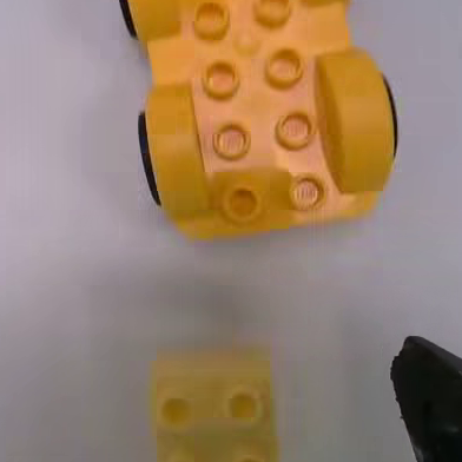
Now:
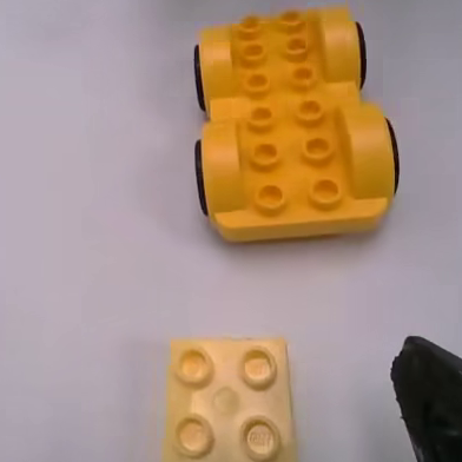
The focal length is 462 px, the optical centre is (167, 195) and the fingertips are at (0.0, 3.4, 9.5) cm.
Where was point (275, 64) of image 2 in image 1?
out of view
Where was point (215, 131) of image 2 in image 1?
[161, 104]
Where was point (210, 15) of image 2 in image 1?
out of view
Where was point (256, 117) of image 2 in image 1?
[213, 76]
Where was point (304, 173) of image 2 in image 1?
[280, 162]
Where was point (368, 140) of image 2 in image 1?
[361, 118]
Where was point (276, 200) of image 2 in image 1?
[248, 209]
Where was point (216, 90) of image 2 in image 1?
[153, 26]
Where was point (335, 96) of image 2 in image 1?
[318, 35]
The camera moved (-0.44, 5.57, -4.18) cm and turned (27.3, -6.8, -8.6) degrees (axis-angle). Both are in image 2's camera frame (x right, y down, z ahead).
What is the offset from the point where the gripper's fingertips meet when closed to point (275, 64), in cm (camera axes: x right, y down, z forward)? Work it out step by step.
In image 1: out of view, so can't triangulate
Estimated depth ≈ 17.0 cm
Right of the camera = (x − centre x) × depth ÷ focal length = (275 − 167) × 17.0 ÷ 462 = 4.0 cm
Down from the camera = (y − centre y) × depth ÷ focal length = (64 − 195) × 17.0 ÷ 462 = -4.8 cm
Offset = (right, down, depth) − fingertips = (4.0, -4.8, 17.0) − (0.0, 3.4, 9.5) = (4.0, -8.2, 7.5) cm
Between the fingers? no
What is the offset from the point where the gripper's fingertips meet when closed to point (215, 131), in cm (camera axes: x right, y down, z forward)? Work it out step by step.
In image 1: (161, 104)
Lens distortion: small
Corrected for the turn = (161, 104) rotated by (-27.3, 6.8, 8.6) degrees = (214, 333)
Disparity in y = 333 − 131 = 202 px
Pixels from centre = 333 − 195 = 138 px
Depth = (focal length × move down − pixels from centre × move ahead) ÷ disparity = (462 × 5.57 − 138 × (-4.18)) ÷ 202 = (2573.34 − (-576.84)) ÷ 202 = 3150.18 ÷ 202 = 15.6 cm
Right of the camera = (x − centre x) × depth ÷ focal length = (215 − 167) × 15.6 ÷ 462 = 1.6 cm
Down from the camera = (y − centre y) × depth ÷ focal length = (131 − 195) × 15.6 ÷ 462 = -2.2 cm
Offset = (right, down, depth) − fingertips = (1.6, -2.2, 15.6) − (0.0, 3.4, 9.5) = (1.6, -5.6, 6.1) cm
Between the fingers? no
